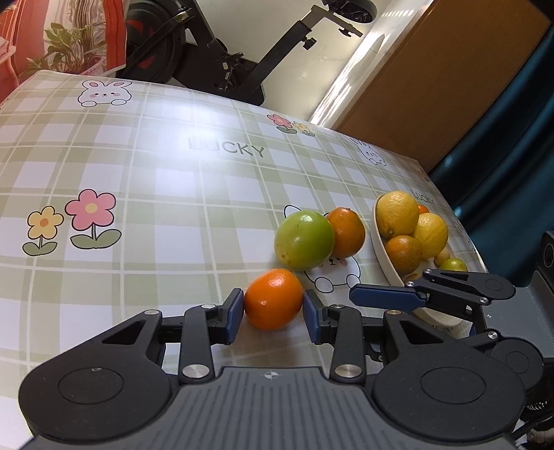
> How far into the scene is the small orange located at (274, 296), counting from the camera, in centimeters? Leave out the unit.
14.3
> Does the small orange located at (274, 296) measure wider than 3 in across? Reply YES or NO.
NO
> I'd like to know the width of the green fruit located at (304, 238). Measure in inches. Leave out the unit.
1.8
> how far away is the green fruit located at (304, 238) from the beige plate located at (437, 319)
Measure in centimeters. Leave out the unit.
19.1
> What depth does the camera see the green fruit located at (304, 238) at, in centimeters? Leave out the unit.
18.1
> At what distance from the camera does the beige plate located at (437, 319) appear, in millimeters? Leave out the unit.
232
